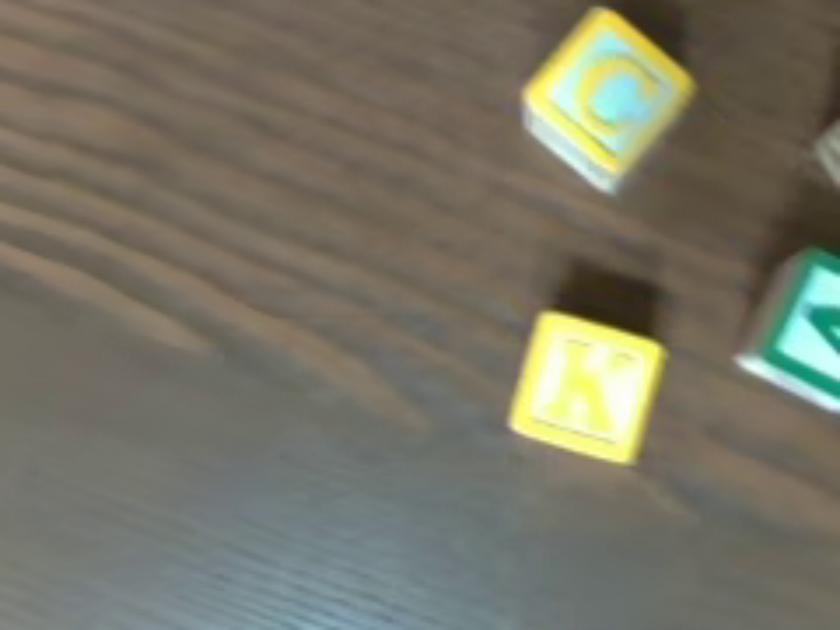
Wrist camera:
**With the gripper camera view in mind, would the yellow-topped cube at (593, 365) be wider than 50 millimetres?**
no

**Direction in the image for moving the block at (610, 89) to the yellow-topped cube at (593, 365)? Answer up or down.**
down

